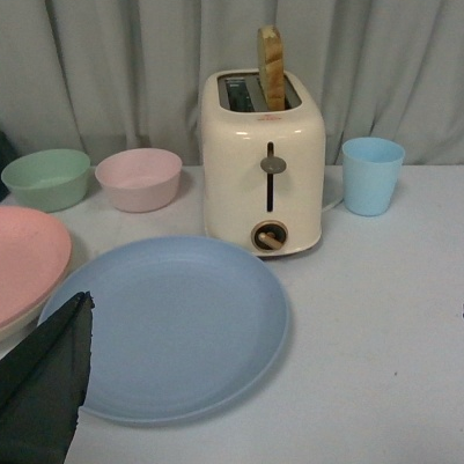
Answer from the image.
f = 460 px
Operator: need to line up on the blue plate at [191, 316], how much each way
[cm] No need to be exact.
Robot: 4 cm to the left and 25 cm down
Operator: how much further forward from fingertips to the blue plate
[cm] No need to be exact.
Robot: About 25 cm
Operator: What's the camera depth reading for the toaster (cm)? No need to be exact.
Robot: About 45 cm
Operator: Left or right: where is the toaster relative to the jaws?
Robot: Right
